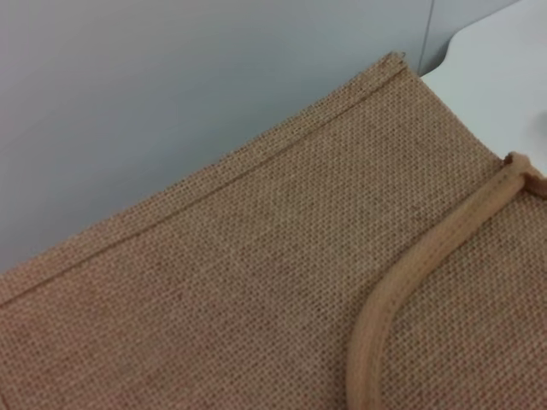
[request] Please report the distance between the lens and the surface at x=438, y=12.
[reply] 363 millimetres.
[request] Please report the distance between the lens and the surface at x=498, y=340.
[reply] 214 millimetres.
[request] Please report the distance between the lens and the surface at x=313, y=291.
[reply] 224 millimetres.
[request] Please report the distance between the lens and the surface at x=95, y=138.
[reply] 256 millimetres.
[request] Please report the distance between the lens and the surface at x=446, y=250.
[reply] 237 millimetres.
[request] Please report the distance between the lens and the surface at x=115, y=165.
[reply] 273 millimetres.
